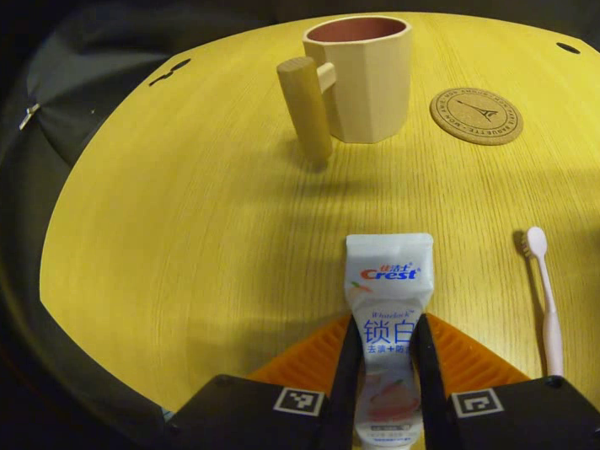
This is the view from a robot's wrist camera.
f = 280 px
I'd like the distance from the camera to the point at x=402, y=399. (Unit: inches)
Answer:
Maybe 4 in.
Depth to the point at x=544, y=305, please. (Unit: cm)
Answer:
About 11 cm from the camera.
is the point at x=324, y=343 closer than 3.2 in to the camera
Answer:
nope
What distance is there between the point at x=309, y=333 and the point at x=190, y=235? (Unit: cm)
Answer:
About 13 cm apart.
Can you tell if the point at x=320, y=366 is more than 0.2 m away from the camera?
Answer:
nope
